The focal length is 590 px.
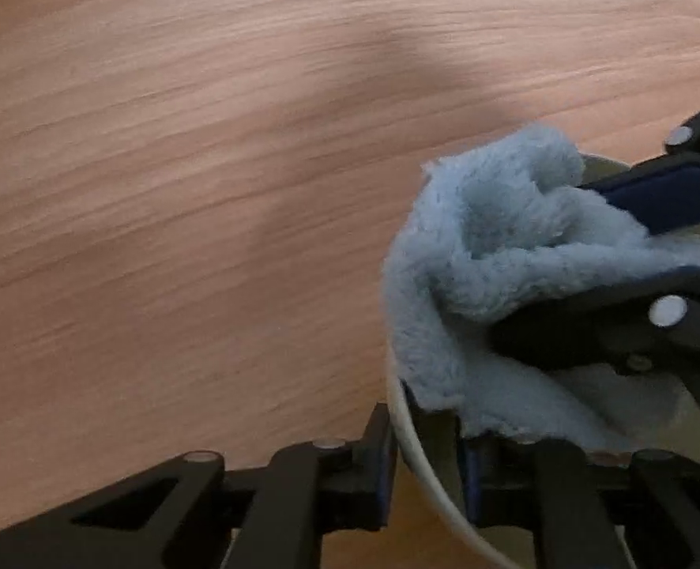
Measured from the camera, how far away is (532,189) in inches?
4.51

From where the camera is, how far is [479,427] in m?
0.114

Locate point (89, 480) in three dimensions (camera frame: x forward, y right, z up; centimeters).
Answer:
(15.1, -7.6, -5.6)

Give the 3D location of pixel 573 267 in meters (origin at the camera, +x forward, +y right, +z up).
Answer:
(0.106, 0.042, 0.003)

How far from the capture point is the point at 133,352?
0.552 feet

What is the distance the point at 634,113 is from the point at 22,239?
265 millimetres

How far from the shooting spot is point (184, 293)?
179 mm

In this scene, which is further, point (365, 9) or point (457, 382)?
point (365, 9)

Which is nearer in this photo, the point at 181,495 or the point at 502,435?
the point at 181,495

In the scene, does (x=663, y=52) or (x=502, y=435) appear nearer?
(x=502, y=435)

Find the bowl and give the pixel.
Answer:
(430, 466)

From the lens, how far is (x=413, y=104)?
0.223 metres

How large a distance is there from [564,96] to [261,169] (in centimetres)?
14.1

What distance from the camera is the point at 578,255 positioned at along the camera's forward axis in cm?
10.6

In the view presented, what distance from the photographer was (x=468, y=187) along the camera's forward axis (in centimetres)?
11.0

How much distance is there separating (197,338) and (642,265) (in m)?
0.126

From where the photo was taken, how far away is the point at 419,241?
106 millimetres

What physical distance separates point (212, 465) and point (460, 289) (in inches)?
2.12
